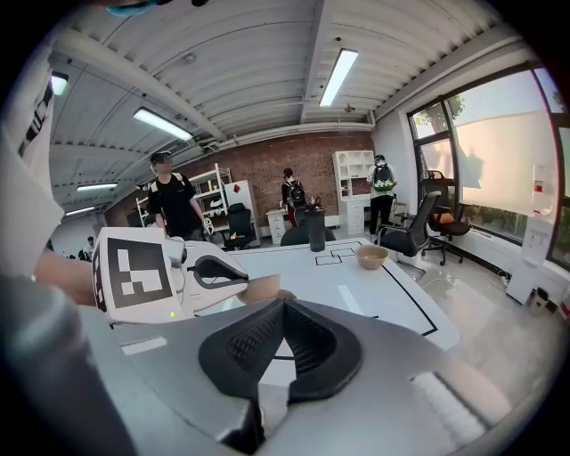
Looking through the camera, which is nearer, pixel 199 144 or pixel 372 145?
pixel 199 144

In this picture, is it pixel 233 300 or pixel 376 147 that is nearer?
pixel 233 300

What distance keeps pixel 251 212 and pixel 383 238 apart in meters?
2.359

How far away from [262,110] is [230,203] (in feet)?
6.783

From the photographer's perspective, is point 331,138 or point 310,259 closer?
point 310,259

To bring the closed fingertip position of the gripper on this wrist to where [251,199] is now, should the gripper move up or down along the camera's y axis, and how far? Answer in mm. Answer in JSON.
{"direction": "up", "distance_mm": 707}

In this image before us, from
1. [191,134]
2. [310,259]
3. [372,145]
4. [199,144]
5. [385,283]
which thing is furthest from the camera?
[372,145]

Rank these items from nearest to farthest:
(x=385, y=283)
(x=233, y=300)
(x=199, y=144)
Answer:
(x=385, y=283) < (x=233, y=300) < (x=199, y=144)

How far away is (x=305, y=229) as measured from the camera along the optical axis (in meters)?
1.048

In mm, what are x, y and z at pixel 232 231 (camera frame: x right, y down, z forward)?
(-1049, 9, 2533)

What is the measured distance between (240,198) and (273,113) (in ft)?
6.534

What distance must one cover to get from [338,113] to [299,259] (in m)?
3.637

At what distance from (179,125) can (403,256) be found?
169.39 inches

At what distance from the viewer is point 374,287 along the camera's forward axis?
31.0 centimetres

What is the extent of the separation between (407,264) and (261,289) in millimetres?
2141

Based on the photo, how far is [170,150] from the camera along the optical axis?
7.243 feet

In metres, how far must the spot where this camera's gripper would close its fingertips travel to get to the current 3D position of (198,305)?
0.110

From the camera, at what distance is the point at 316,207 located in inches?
21.11

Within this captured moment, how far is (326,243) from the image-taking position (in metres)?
0.649

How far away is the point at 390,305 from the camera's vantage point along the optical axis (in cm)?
23.9

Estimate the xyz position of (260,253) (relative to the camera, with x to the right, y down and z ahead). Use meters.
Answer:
(-0.128, 0.117, 0.676)

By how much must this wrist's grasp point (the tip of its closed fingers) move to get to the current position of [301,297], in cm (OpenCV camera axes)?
(5.0, 12.7, 22.9)

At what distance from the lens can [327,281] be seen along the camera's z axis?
1.249 ft

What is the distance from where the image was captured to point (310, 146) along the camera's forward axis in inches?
114.86

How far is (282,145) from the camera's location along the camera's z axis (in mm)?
2926

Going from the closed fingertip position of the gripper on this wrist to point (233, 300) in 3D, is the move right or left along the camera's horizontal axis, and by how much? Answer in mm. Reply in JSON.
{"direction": "left", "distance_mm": 147}

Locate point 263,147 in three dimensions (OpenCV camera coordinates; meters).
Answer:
(-0.541, -2.030, 2.939)
